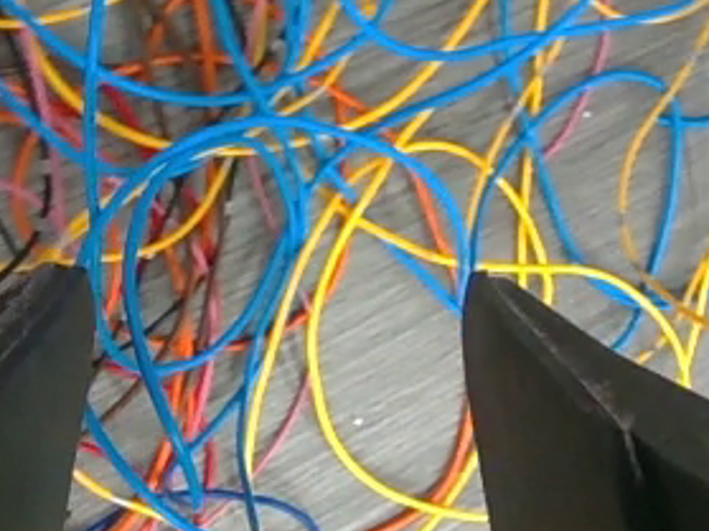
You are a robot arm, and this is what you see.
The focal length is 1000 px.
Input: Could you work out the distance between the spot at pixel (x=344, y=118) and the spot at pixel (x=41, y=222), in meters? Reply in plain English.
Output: The spot at pixel (x=344, y=118) and the spot at pixel (x=41, y=222) sit about 0.066 meters from each other.
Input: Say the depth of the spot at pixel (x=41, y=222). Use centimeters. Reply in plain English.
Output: The distance from the camera to the spot at pixel (x=41, y=222) is 19.7 centimeters.
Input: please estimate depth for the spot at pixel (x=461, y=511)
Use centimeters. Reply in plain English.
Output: The spot at pixel (x=461, y=511) is at a depth of 26.6 centimeters.
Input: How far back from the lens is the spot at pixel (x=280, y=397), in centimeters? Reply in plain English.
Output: The spot at pixel (x=280, y=397) has a depth from the camera of 23.6 centimeters.
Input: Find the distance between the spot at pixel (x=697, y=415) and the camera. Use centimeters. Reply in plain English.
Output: The distance from the camera to the spot at pixel (x=697, y=415) is 9.3 centimeters.
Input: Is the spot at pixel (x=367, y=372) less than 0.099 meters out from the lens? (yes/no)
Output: No.
